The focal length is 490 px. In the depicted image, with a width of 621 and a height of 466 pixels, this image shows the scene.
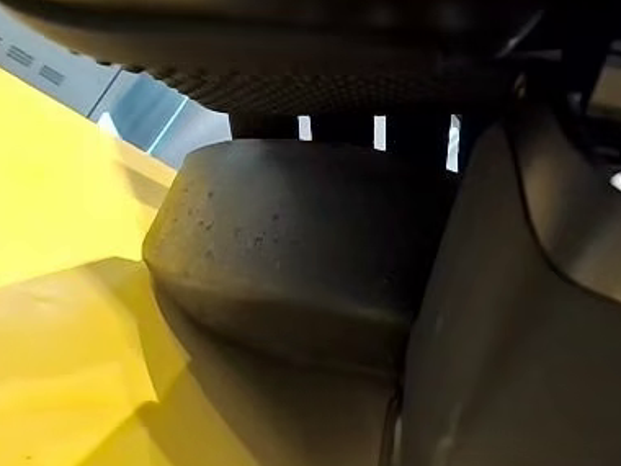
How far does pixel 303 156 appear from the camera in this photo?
98mm

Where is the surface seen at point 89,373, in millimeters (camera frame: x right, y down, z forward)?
(-39, 25, 97)

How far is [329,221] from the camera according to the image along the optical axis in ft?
0.28

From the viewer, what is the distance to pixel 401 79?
6.7cm

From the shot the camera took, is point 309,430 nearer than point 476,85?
No

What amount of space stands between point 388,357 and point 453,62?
0.161 feet

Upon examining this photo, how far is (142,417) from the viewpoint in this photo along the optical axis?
0.309 ft

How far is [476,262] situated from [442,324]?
11 millimetres

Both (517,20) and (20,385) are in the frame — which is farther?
(20,385)

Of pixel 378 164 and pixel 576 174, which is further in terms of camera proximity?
pixel 378 164

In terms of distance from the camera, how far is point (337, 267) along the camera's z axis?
0.08 m

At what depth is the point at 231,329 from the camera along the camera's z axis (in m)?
0.10

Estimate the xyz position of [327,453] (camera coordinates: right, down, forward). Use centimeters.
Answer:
(0.4, 4.7, 10.7)

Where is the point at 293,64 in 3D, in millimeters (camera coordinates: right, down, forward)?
(-2, -21, 61)

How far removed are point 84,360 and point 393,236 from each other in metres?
0.06

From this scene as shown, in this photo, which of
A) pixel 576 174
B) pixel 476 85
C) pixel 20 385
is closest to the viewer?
pixel 576 174

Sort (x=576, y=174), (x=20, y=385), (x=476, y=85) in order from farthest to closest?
(x=20, y=385) → (x=476, y=85) → (x=576, y=174)

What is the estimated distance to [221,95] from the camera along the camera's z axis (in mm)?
88

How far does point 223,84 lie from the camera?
8.2 centimetres

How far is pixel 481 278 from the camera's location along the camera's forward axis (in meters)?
0.05

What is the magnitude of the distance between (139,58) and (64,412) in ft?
0.19

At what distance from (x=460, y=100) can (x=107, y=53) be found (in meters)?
0.05

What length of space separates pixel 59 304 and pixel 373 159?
0.07m
